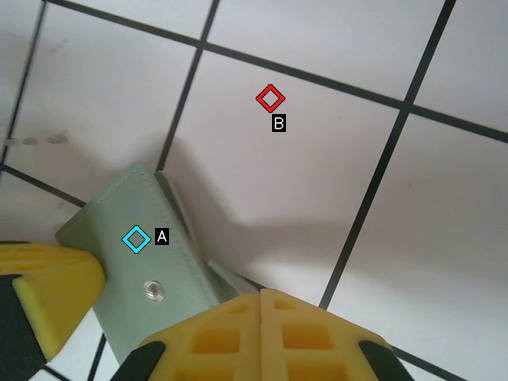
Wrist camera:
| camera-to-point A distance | 0.138 meters |
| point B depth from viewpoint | 0.145 meters |
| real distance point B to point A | 0.088 meters |
